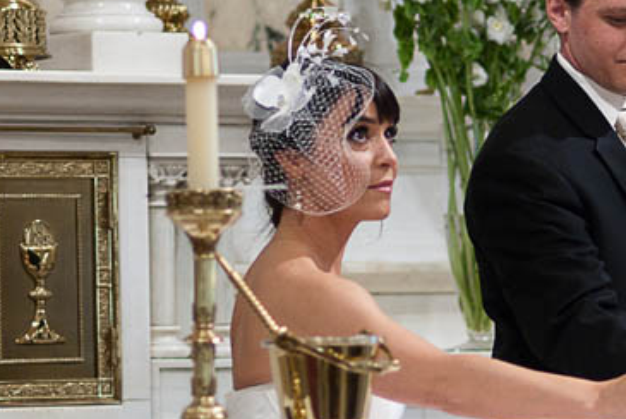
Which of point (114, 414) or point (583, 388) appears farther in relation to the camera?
point (114, 414)

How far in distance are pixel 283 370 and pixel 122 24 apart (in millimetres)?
6145

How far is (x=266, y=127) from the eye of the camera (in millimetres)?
6059

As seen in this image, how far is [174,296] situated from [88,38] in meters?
0.68

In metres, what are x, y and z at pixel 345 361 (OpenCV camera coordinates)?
(0.04, 0.17, 4.97)

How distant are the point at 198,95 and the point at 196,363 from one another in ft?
1.04

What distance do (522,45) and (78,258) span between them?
170cm

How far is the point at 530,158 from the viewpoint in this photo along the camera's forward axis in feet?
21.6

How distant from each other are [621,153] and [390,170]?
2.36 ft

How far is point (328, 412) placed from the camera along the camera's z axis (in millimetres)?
4988

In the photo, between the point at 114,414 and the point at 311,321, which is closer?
the point at 311,321

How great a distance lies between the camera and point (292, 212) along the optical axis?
6.04 meters

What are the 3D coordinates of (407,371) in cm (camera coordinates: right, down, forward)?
(12, 21, 573)

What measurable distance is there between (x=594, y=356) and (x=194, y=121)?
4.75 feet

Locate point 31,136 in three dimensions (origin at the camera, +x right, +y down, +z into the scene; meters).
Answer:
(-0.68, -0.18, 10.55)

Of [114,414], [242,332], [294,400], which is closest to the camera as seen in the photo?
[294,400]

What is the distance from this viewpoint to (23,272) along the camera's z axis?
34.3 feet

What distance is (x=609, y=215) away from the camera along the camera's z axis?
6600mm

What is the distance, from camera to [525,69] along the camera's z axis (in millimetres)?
11662

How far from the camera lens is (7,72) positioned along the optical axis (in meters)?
10.4

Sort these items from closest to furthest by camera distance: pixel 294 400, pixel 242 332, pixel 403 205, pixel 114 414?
pixel 294 400, pixel 242 332, pixel 114 414, pixel 403 205

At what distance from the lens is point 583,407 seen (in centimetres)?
571

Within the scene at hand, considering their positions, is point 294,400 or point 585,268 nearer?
point 294,400
